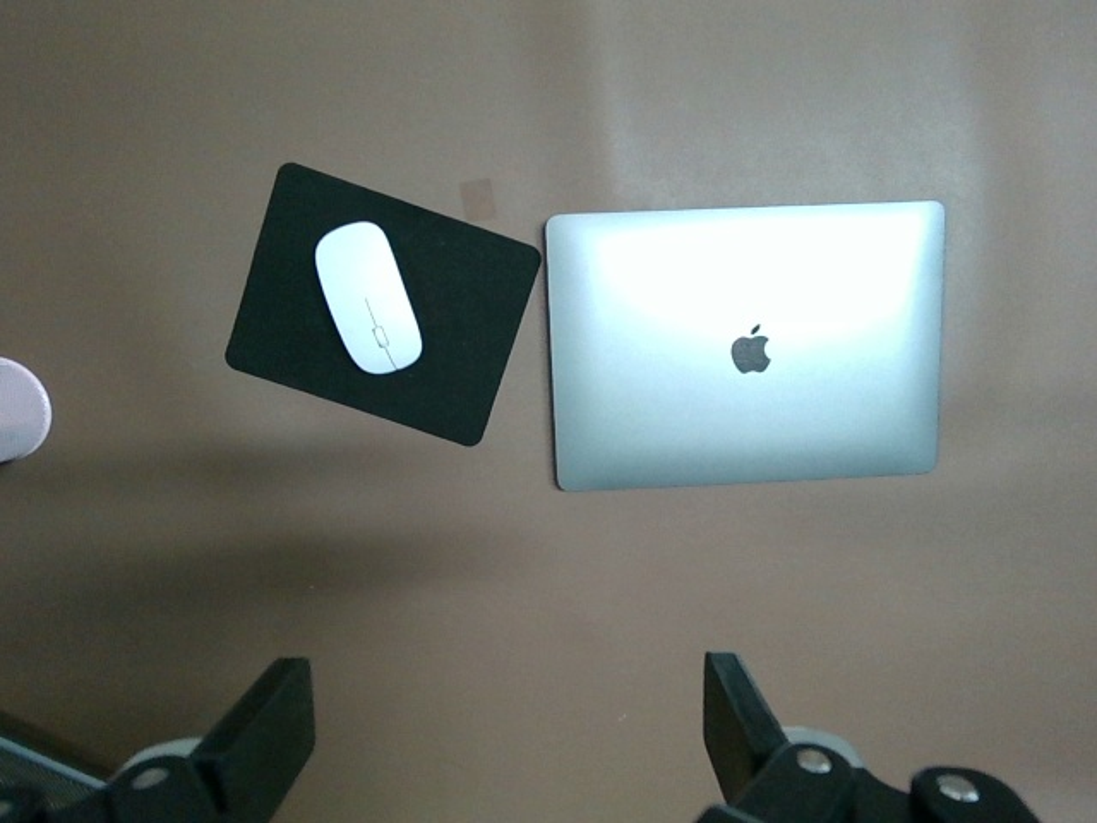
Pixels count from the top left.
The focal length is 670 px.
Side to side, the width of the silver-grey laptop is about 209mm.
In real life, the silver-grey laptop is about 303mm long.
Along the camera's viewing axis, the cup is 496mm out.
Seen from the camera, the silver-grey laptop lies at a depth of 510mm.
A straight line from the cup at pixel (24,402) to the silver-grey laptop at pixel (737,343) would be 542mm long.
